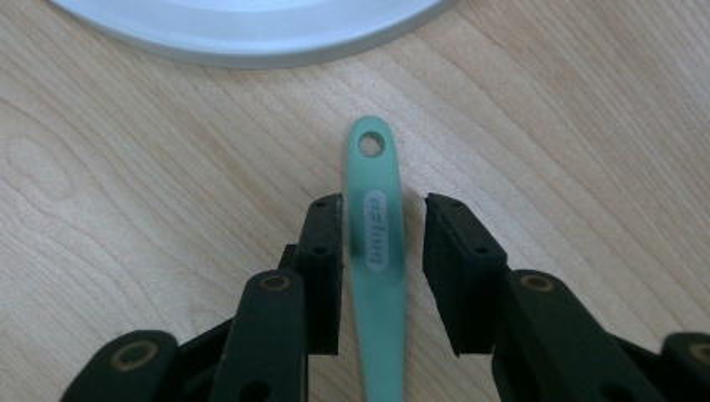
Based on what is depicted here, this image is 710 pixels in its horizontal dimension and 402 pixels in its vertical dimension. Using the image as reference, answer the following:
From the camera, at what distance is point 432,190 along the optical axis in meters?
0.118

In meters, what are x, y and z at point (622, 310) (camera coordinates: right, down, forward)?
(0.091, 0.038, 0.123)

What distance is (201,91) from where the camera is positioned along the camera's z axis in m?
0.114

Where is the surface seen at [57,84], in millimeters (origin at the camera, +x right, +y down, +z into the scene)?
(-93, -36, 113)

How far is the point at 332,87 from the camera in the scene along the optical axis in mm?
115

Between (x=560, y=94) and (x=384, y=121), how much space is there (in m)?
0.058

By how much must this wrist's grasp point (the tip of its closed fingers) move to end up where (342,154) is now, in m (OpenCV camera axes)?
(-0.013, -0.021, 0.005)

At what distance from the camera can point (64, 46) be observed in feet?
0.368

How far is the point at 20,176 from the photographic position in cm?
11.5

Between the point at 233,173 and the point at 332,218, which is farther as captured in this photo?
the point at 233,173

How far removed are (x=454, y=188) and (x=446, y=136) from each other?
17mm

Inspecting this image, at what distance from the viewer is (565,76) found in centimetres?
11.6

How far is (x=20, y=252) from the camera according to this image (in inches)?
4.59

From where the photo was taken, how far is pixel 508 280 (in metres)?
0.068

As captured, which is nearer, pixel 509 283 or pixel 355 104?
pixel 509 283

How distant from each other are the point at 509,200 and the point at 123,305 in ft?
0.432

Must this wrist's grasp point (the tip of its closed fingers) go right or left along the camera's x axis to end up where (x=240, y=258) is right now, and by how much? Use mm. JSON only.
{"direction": "left", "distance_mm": 46}

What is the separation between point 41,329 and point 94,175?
54mm

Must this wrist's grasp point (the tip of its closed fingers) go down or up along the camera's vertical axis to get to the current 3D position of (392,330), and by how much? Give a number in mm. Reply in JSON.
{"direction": "down", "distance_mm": 34}

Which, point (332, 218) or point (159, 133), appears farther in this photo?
point (159, 133)

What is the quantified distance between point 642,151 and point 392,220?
0.087m

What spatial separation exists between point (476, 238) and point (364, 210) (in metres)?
0.042

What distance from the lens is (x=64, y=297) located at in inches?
4.64

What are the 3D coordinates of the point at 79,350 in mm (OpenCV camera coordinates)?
(-91, 50, 119)

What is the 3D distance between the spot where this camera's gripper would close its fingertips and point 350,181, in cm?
1.6
